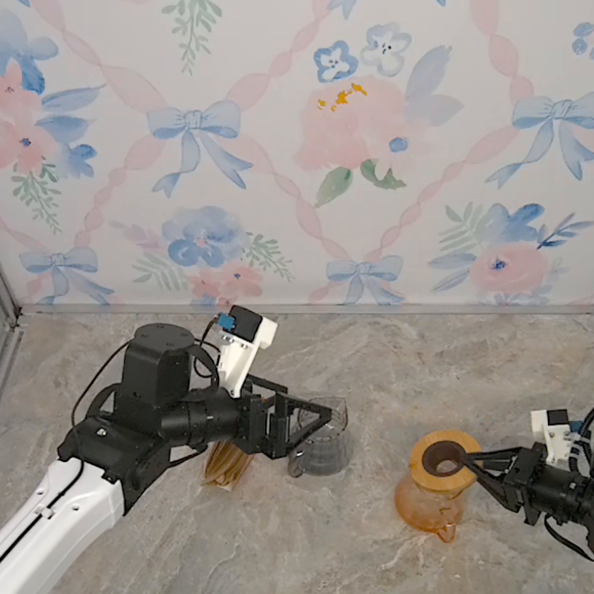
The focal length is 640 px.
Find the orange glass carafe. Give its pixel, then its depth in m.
(424, 514), 0.973 m
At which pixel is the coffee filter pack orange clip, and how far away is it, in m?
(225, 465), 0.970 m
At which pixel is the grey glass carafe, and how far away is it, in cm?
(328, 451), 97.2 cm
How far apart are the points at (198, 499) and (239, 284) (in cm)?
45.3
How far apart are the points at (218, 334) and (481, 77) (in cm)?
60.6
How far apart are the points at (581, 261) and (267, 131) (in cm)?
64.8
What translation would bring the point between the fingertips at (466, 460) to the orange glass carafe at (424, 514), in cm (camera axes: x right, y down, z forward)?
-2.9, 9.8, 11.7
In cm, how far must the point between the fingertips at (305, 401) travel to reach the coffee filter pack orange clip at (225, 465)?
27.6
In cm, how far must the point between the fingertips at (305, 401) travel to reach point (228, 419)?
11.6
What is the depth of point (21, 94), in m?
0.95
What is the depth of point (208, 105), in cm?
97.8
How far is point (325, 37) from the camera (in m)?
0.90
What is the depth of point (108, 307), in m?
1.28
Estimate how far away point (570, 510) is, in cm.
74.5
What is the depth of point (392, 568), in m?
0.92
